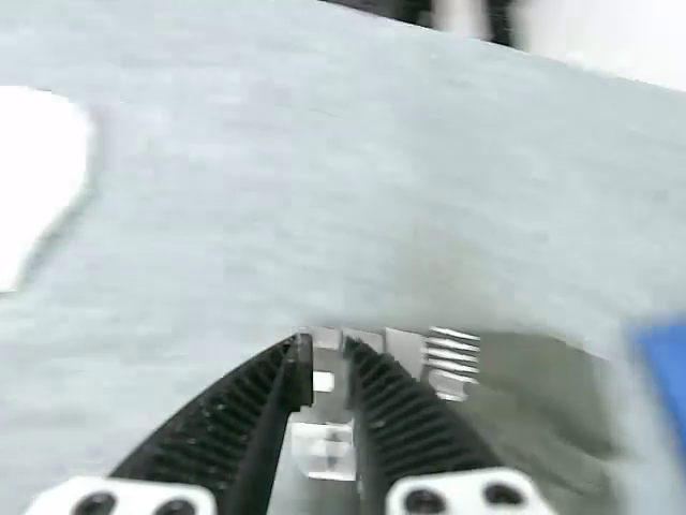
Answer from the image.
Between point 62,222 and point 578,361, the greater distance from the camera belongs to point 578,361.
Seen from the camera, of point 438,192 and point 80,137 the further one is point 438,192.
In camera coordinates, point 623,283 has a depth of 31.6cm.
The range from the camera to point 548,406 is 28.8cm.
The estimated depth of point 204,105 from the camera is 27.4cm.
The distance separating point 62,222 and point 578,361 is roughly 30.0cm.
